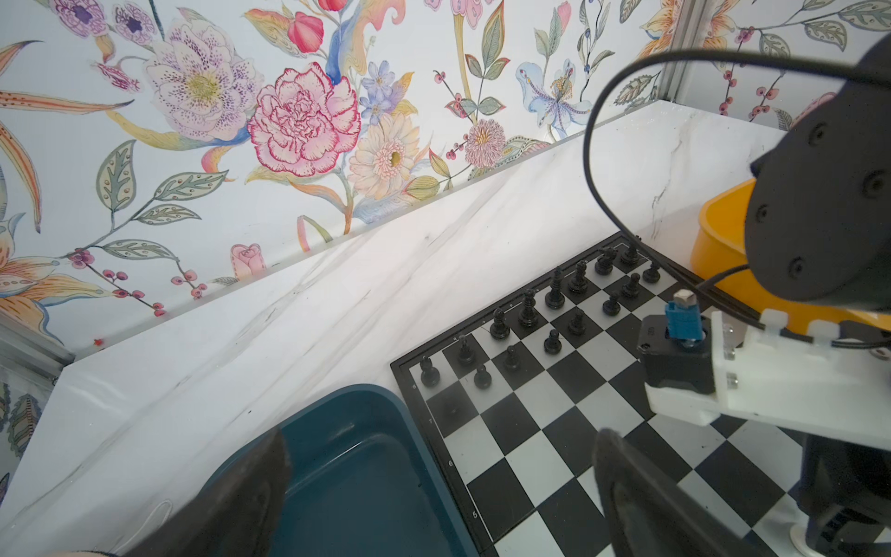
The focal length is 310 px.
Tell me the sideways distance I'd have to cover to line up with the dark teal tray located at [367, 482]. Round it. 2 inches to the left
Vertical offset of the dark teal tray located at [367, 482] w.r.t. gripper axis, end-effector frame. Round it. 7 inches down
Is the dark teal tray located at [367, 482] still farther away than 7 inches along the line the tool tip is pointing? no
